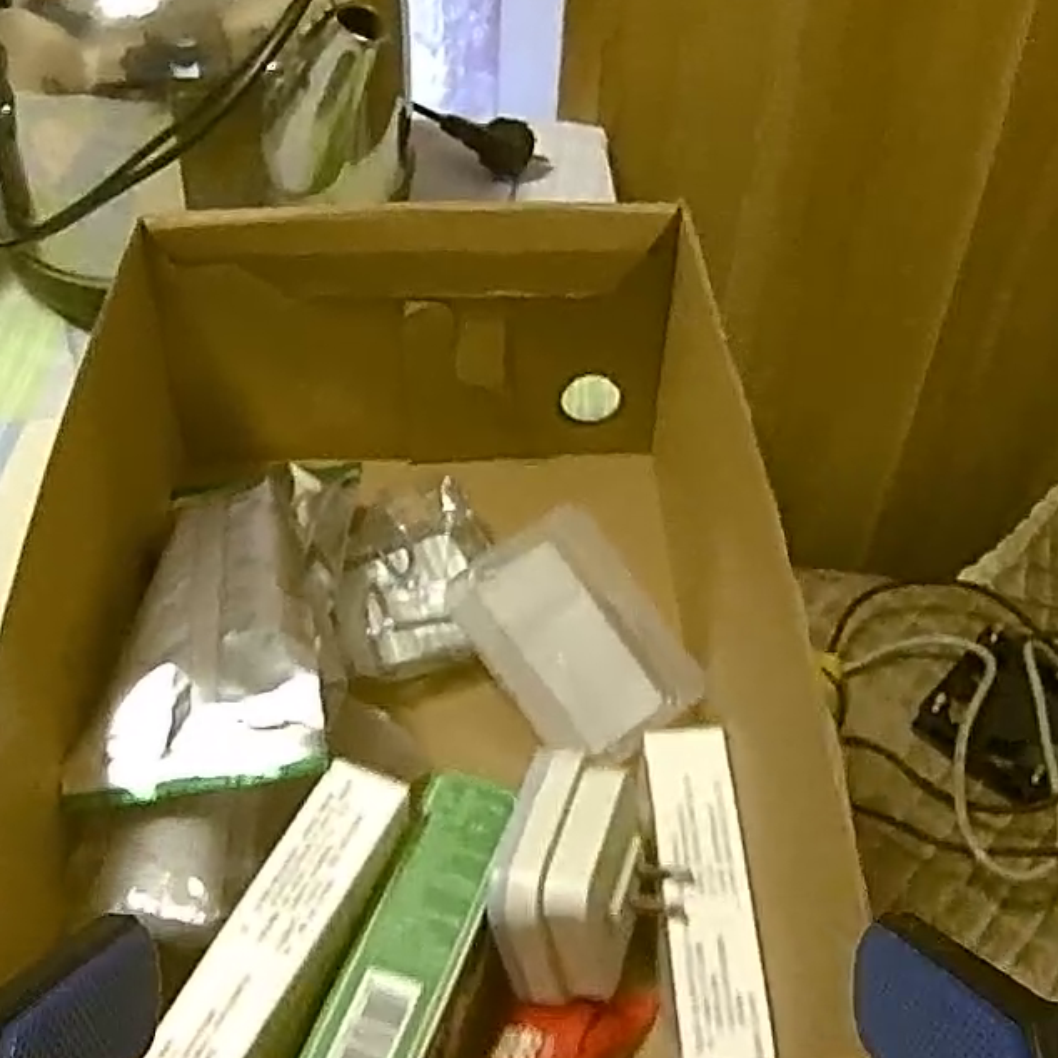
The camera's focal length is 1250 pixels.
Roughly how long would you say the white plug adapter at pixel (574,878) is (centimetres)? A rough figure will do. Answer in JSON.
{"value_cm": 8}
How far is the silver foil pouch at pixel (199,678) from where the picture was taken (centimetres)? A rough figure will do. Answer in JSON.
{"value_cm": 37}
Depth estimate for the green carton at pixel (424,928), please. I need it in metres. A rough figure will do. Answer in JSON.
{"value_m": 0.34}
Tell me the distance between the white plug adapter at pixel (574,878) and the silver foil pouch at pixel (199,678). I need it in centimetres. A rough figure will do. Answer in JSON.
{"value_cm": 13}
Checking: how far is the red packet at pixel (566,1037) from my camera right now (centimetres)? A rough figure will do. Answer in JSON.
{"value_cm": 36}
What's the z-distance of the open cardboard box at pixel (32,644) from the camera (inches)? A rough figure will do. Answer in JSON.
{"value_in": 13}
